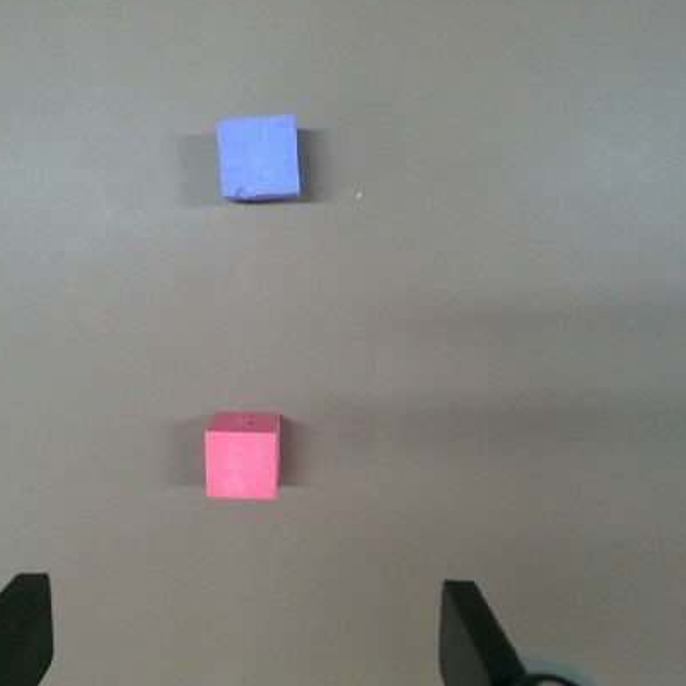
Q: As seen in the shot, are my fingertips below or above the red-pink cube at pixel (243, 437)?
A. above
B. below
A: B
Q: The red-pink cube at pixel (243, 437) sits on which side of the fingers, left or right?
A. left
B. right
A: A
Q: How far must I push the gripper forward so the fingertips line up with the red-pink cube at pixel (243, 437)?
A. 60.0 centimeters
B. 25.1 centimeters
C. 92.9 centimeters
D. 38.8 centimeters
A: D
